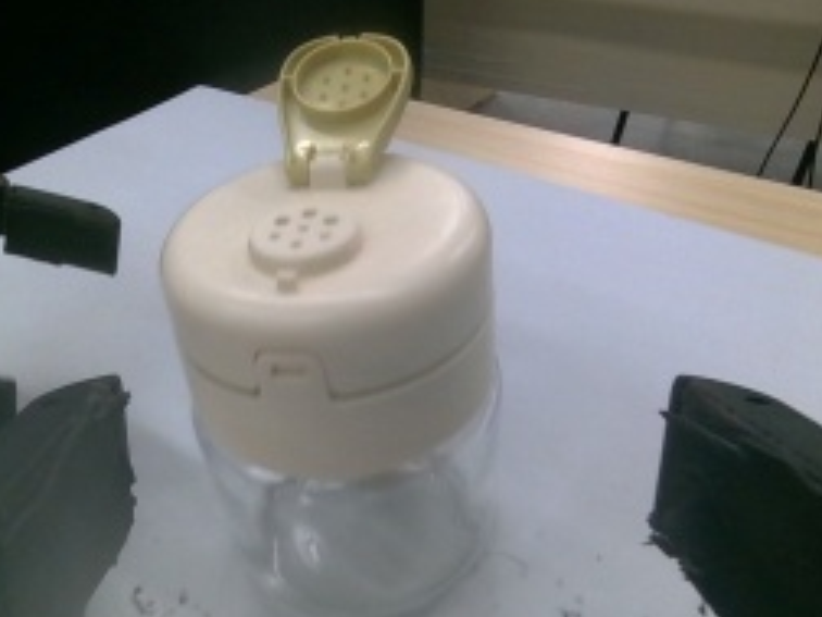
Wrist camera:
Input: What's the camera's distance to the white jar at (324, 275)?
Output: 0.148 m
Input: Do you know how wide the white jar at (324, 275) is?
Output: 0.074 m
